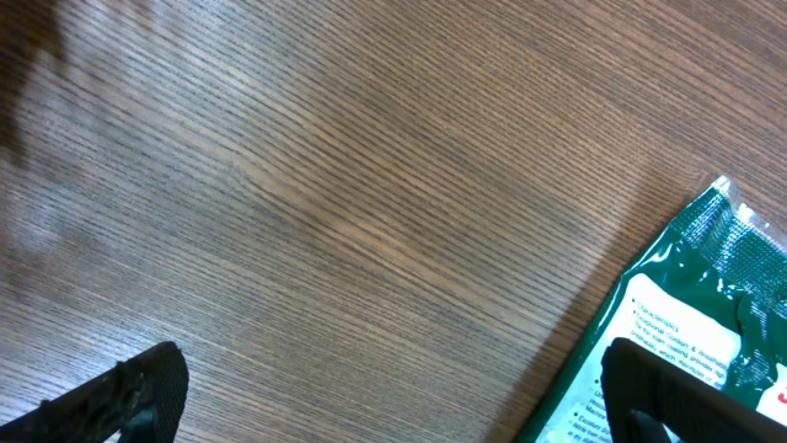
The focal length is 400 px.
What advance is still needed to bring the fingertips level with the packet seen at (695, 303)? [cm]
6.6 centimetres

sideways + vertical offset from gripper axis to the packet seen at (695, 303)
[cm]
right by 12.9 centimetres / down by 3.3 centimetres

